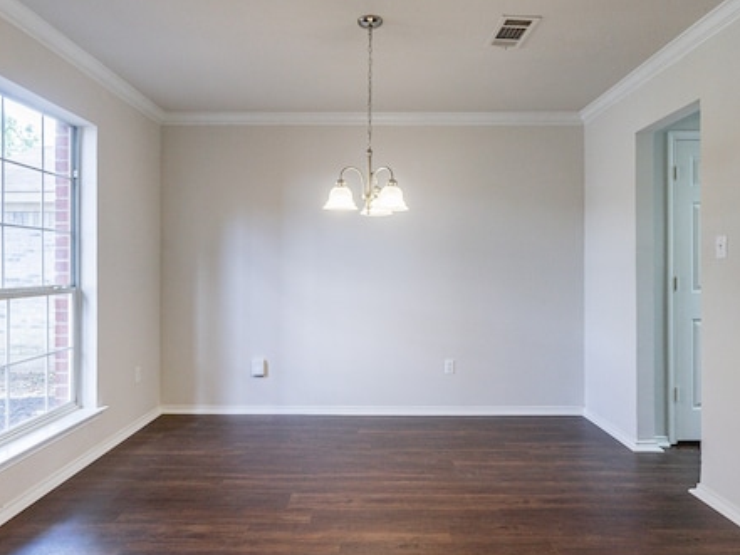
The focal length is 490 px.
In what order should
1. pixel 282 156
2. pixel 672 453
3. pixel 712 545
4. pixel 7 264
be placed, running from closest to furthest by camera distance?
pixel 712 545 < pixel 7 264 < pixel 672 453 < pixel 282 156

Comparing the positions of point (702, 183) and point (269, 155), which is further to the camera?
point (269, 155)

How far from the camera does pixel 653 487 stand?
284 cm

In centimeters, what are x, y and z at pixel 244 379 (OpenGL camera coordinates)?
(-109, -89, -421)

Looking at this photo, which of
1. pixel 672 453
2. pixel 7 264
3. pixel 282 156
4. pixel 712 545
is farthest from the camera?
pixel 282 156

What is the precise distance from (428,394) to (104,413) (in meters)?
2.49

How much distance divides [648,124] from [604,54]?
58 cm

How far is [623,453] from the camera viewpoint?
11.0 ft

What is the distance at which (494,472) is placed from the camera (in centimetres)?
303

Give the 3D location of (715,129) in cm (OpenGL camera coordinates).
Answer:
(184, 79, -258)

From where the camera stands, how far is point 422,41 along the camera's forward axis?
111 inches

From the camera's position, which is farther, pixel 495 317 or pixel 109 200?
pixel 495 317

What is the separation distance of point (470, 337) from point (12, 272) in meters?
3.28

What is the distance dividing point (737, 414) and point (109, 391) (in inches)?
151

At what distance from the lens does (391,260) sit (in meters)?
4.21

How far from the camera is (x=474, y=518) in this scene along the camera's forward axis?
8.07 feet

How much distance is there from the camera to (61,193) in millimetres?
3137

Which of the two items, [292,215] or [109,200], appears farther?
[292,215]

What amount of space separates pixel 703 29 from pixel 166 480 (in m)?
3.96

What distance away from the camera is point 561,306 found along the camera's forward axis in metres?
4.20

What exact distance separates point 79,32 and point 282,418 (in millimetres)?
3038

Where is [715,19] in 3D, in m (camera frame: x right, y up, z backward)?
(1.80, 1.34, -2.51)

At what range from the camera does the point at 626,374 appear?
3536 mm
